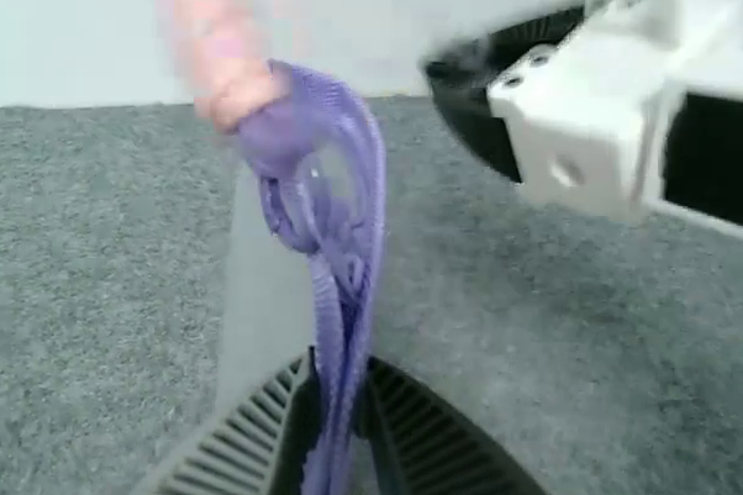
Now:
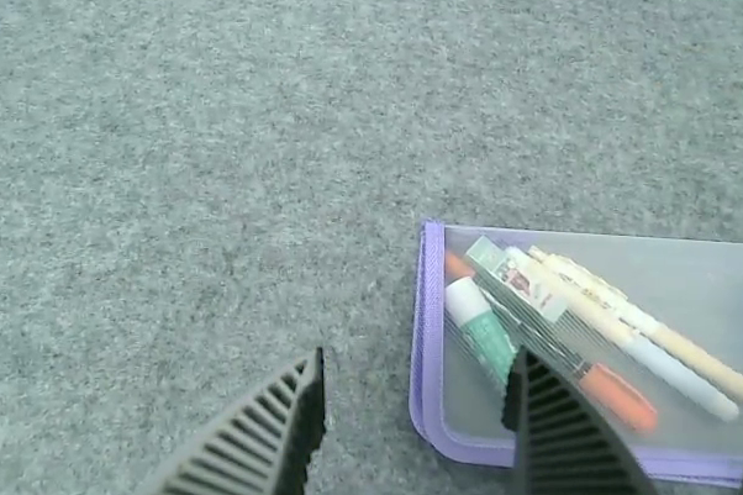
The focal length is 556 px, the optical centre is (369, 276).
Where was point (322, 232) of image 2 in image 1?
[113, 376]
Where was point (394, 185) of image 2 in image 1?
[179, 313]
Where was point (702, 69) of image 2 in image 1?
[426, 156]
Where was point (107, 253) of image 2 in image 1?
out of view
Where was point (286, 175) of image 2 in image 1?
[66, 331]
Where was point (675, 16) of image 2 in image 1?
[396, 119]
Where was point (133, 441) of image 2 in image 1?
out of view
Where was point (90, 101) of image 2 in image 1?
out of view
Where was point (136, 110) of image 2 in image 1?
out of view
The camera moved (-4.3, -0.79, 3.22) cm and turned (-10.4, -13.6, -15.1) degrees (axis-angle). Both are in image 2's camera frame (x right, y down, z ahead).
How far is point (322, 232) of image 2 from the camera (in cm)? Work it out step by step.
In image 1: (113, 376)
Lens distortion: small
Corrected for the turn = (113, 376) rotated by (10.4, 13.6, 15.1) degrees = (257, 223)
Parallax in x = 257 - 322 = -65 px
Pixels from centre = 257 - 369 = -112 px
Depth = (focal length × move right - pixels from centre × move ahead) / parallax = (556 × (-4.3) - (-112) × 3.22) / (-65) = (-2390.8 - (-360.64)) / (-65) = -2030.16 / (-65) = 31.2 cm
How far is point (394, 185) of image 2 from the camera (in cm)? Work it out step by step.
In image 1: (179, 313)
Lens distortion: small
Corrected for the turn = (179, 313) rotated by (10.4, 13.6, 15.1) degrees = (325, 181)
Parallax in x = 325 - 394 = -69 px
Pixels from centre = 325 - 369 = -44 px
Depth = (focal length × move right - pixels from centre × move ahead) / parallax = (556 × (-4.3) - (-44) × 3.22) / (-69) = (-2390.8 - (-141.68)) / (-69) = -2249.12 / (-69) = 32.6 cm
